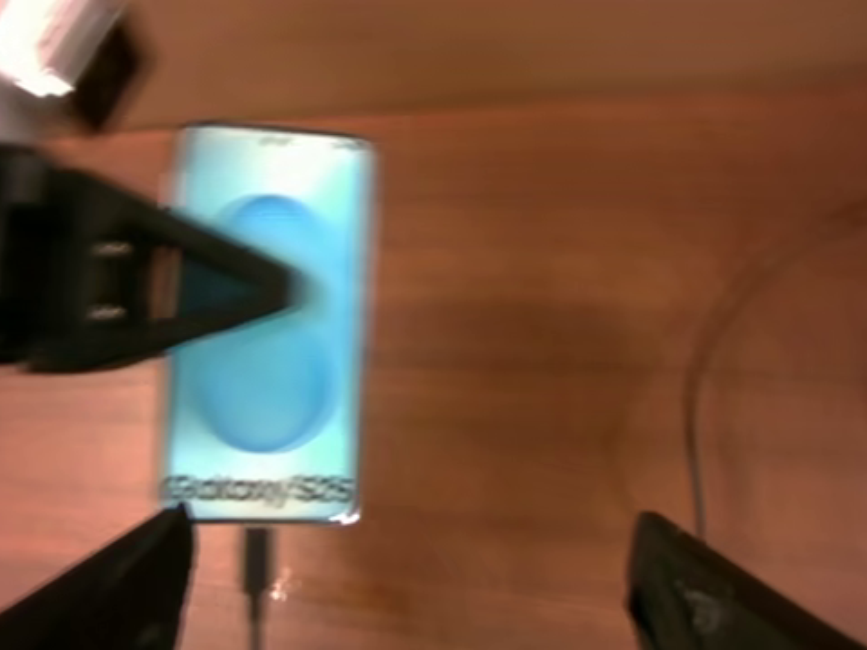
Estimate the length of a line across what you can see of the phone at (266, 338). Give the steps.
Actual span ≈ 13.9 cm
Edge pixels: (257, 520), (277, 128)
Span in pixels = √((277 − 257)² + (520 − 128)²) = 393 px
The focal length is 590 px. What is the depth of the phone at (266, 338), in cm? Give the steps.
Depth = focal length × actual span / span in pixels = 590 × 13.9 / 393 = 20.9 cm
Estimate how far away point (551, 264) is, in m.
0.426
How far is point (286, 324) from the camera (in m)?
0.206
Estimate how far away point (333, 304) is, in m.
0.209
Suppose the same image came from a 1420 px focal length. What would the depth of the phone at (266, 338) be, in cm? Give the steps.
Depth = focal length × actual span / span in pixels = 1420 × 13.9 / 393 = 50.2 cm
